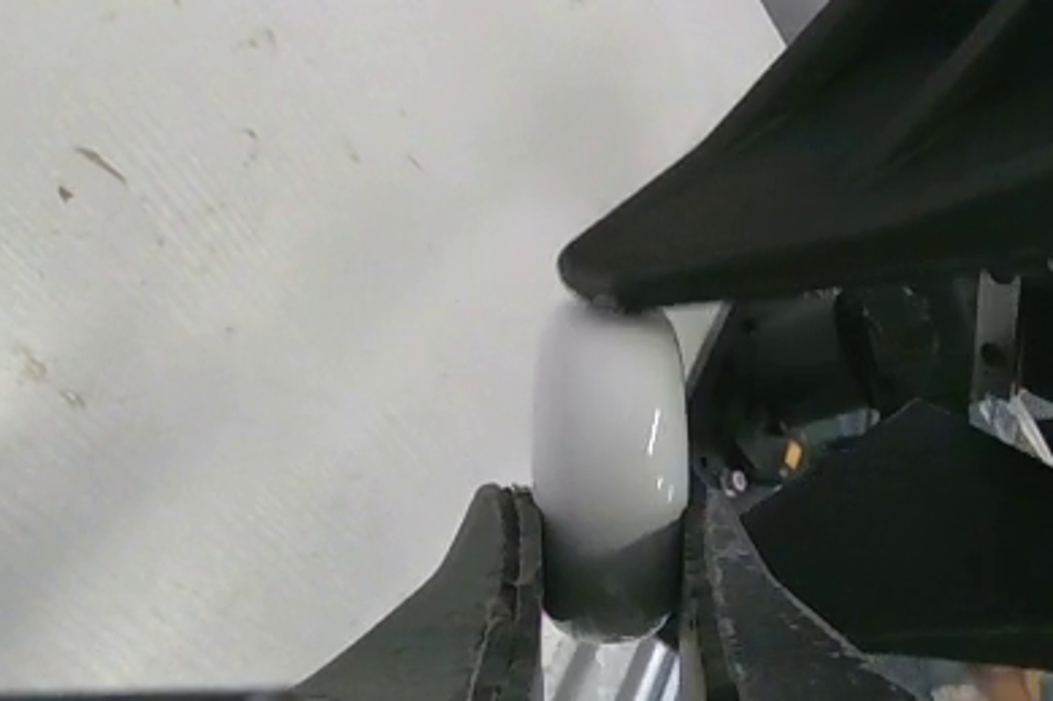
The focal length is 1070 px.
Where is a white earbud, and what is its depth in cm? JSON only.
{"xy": [610, 464], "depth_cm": 12.7}
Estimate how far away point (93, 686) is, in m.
0.27
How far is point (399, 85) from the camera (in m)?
0.42
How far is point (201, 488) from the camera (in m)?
0.31
